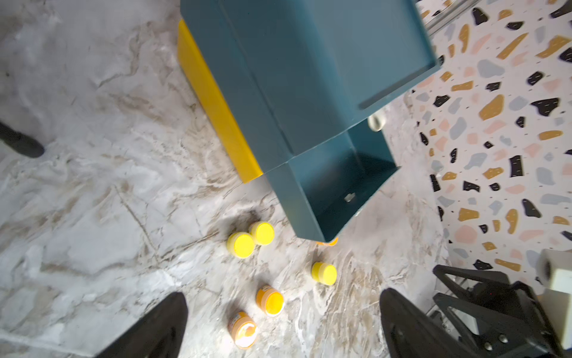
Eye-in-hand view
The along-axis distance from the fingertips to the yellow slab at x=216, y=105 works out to 8.7 inches.
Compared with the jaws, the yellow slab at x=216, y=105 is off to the left.
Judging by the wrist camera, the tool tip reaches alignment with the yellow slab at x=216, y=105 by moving up.
